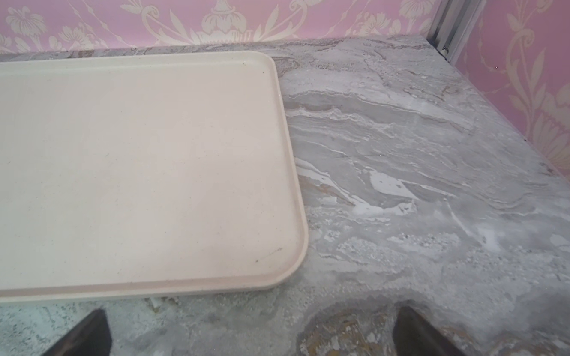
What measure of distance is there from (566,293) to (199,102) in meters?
0.306

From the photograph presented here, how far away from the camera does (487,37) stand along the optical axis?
40.0 centimetres

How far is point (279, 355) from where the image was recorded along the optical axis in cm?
16.3

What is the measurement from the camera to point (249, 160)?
0.245m

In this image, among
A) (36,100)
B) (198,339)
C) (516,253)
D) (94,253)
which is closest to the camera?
(198,339)

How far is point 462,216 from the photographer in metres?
0.230

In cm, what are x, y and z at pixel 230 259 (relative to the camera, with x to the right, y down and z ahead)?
(-3.7, 5.0, 19.0)

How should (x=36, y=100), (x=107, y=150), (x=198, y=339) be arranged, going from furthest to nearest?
(x=36, y=100)
(x=107, y=150)
(x=198, y=339)

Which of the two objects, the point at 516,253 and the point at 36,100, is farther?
the point at 36,100

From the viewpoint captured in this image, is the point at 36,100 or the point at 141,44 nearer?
the point at 36,100

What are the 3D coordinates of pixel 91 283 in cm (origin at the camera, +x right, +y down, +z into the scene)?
(-12.2, 6.2, 17.2)

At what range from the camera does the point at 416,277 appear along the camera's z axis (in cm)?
19.8

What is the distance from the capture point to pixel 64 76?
306 mm

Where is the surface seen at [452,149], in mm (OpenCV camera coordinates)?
(144, -24, 275)

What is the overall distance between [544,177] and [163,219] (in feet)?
0.988

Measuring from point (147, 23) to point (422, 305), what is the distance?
0.433m

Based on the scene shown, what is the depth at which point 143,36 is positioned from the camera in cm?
38.9

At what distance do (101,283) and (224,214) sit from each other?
88 millimetres

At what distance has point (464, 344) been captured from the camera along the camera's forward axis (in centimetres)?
17.7

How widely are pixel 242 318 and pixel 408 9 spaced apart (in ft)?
1.455

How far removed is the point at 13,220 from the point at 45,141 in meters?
0.083

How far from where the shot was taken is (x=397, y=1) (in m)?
0.416

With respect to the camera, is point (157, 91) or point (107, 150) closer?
point (107, 150)
